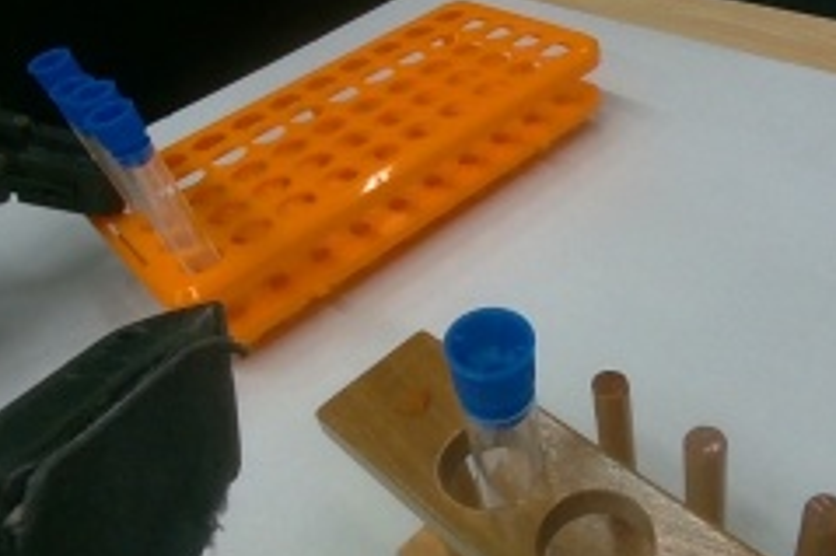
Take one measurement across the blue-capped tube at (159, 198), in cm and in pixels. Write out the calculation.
Actual size ≈ 7.0 cm
Edges: (101, 102), (201, 266)
Apparent size = sqrt((201 - 101)^2 + (266 - 102)^2) = 192 px
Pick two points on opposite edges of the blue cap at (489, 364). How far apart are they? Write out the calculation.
Actual size ≈ 2.1 cm
Edges: (489, 309), (489, 424)
Apparent size = 424 - 309 = 115 px
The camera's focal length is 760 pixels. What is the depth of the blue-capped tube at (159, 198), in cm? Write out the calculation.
Depth = focal length * actual size / apparent size = 760 * 7.0 / 192 = 27.7 cm
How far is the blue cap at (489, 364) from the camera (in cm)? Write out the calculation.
Depth = focal length * actual size / apparent size = 760 * 2.1 / 115 = 13.9 cm
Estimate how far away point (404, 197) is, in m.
0.35
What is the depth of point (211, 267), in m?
0.30
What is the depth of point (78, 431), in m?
0.06
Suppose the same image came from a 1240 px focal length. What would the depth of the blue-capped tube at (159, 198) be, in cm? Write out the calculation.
Depth = focal length * actual size / apparent size = 1240 * 7.0 / 192 = 45.2 cm
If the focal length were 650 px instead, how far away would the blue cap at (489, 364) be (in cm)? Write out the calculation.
Depth = focal length * actual size / apparent size = 650 * 2.1 / 115 = 11.9 cm
